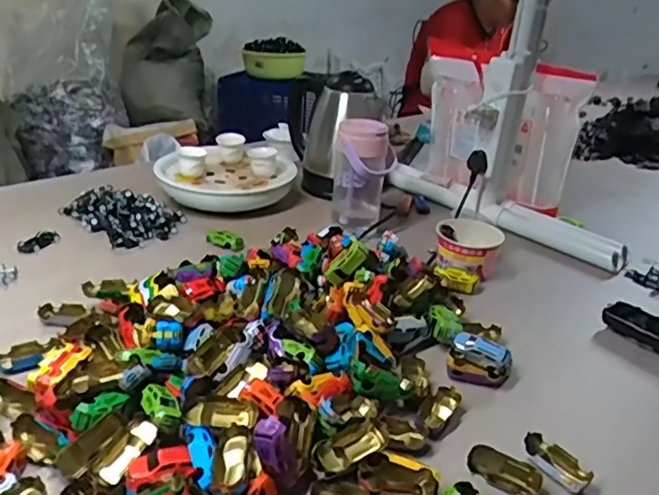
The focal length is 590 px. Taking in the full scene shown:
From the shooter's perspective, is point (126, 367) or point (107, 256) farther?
point (107, 256)

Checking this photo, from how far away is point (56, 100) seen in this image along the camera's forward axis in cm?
226.9

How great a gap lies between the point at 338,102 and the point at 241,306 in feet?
1.719

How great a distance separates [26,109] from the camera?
7.402ft

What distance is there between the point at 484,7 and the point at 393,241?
4.210 ft

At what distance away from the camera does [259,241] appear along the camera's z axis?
0.951 meters

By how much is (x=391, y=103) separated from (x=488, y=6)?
1.777 ft

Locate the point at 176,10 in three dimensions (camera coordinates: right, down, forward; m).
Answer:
(-0.588, -0.906, 2.259)

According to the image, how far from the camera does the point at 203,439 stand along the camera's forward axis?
505mm

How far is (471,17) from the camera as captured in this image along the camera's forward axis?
1694mm

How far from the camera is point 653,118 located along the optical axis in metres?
1.145

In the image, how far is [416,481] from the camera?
1.693 ft

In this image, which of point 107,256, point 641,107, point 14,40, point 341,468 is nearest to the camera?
point 341,468

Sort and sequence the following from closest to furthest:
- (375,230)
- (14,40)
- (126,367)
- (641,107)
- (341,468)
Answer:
(341,468)
(126,367)
(375,230)
(641,107)
(14,40)

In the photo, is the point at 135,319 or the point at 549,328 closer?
the point at 135,319

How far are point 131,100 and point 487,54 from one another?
149.8 cm

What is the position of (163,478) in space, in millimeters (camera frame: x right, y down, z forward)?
(-135, 188, 479)

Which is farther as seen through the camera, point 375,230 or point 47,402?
point 375,230

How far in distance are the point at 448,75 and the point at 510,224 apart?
0.968 ft

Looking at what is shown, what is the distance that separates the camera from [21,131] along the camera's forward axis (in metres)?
2.268

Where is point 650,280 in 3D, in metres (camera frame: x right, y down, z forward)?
(0.448, 0.046, 0.824)

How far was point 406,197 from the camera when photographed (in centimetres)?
111.6

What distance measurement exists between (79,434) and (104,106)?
2.073 m
